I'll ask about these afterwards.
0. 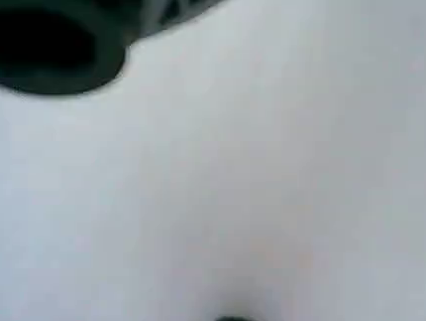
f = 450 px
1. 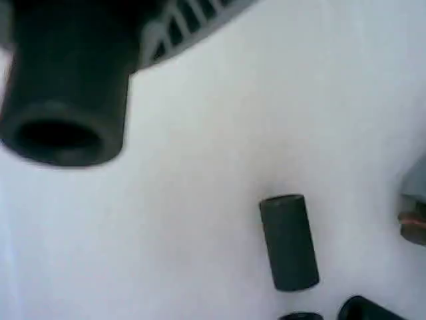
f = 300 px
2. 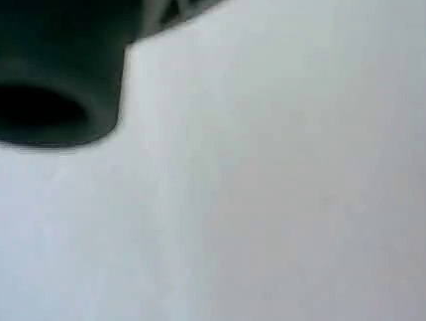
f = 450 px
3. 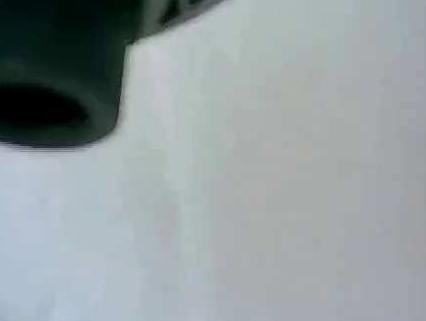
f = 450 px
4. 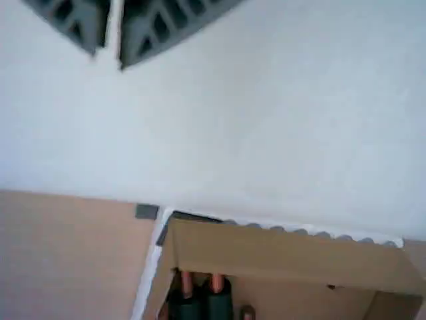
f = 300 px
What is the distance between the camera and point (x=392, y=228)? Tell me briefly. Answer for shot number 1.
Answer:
23.1 cm from the camera.
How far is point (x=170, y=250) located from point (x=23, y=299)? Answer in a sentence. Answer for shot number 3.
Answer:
I'd say 7.8 cm.
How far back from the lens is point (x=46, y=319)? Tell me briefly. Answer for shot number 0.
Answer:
Roughly 25.6 cm from the viewpoint.
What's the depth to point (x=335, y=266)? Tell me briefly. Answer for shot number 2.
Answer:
21.9 cm from the camera.
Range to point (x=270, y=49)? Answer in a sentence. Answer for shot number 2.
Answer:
Point (x=270, y=49) sits about 22.9 cm away.
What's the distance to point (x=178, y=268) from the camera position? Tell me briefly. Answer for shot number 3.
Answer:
22.4 cm from the camera.
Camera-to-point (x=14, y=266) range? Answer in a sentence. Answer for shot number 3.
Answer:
That's 23.6 cm.
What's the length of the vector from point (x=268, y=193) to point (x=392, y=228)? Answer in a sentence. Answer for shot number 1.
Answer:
I'd say 9.8 cm.
